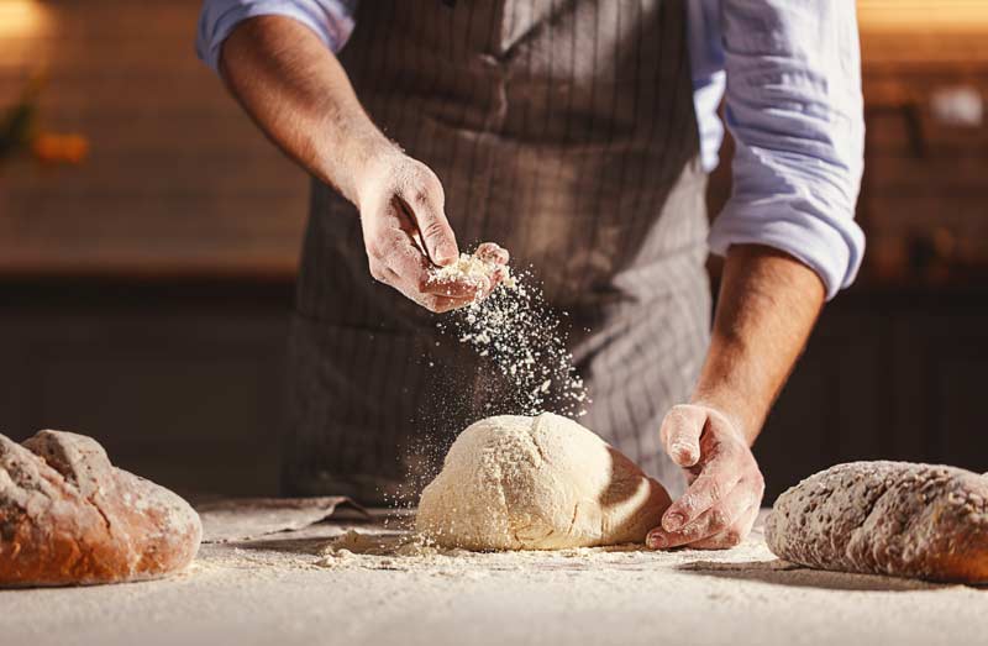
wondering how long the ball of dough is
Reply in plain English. I make the ball of dough about 0.19 m.
